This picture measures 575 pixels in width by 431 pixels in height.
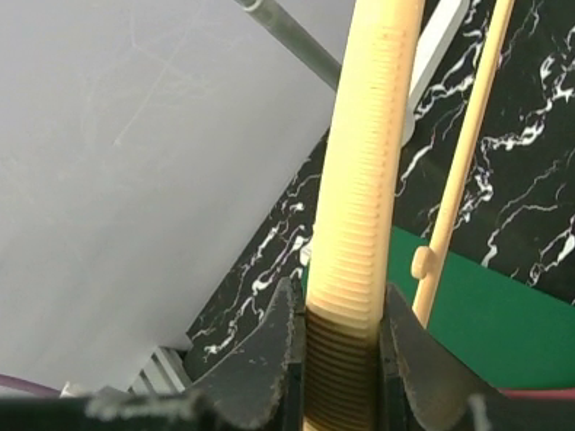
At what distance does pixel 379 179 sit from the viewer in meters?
0.11

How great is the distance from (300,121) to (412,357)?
0.66 metres

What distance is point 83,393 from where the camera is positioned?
2.483 feet

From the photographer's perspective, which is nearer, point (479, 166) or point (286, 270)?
point (479, 166)

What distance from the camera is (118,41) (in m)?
0.58

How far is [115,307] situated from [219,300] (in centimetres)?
12.6

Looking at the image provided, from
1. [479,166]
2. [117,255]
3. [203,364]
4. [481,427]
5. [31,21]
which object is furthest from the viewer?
[203,364]

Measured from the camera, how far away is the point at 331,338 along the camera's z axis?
11.1cm

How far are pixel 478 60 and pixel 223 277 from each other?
16.73 inches

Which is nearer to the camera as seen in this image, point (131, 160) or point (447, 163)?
point (447, 163)

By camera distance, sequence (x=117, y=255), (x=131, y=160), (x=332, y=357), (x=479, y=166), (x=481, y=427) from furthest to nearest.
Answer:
1. (x=117, y=255)
2. (x=131, y=160)
3. (x=479, y=166)
4. (x=332, y=357)
5. (x=481, y=427)

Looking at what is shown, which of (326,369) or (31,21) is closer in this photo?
(326,369)

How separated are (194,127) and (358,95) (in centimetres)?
57.4

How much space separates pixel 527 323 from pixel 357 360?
1.351ft

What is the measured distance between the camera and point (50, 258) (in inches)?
25.72

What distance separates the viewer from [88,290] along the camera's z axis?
0.70 meters

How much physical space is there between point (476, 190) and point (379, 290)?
48.8 cm

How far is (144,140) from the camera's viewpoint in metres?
0.64

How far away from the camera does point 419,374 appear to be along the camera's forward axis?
8.3 centimetres

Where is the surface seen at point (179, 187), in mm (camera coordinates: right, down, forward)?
(-125, -33, 691)

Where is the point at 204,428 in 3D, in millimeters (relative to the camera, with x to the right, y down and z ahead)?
(-6, 15, 41)

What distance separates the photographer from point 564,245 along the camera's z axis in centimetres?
48.9

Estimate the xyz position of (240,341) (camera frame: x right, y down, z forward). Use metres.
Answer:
(-0.056, 0.155, 0.710)
